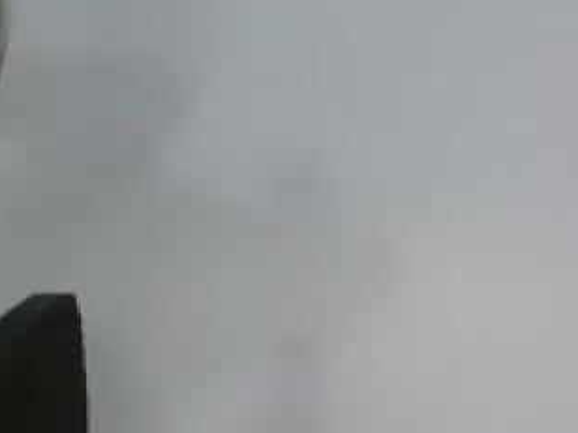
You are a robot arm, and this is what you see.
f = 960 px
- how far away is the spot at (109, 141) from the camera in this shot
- Around 421 mm.
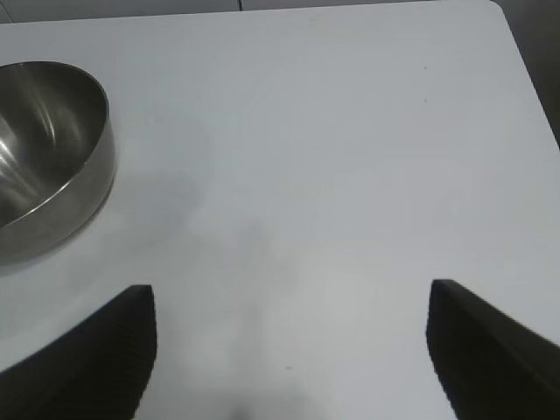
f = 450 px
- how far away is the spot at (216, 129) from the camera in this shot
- Around 487 mm.
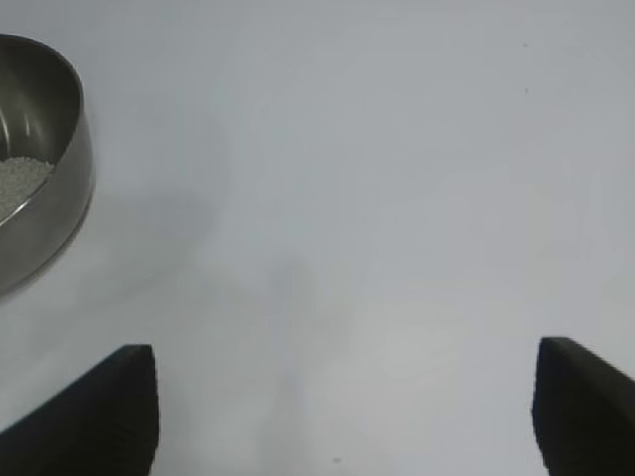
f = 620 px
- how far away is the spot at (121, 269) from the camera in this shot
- Around 407 mm.
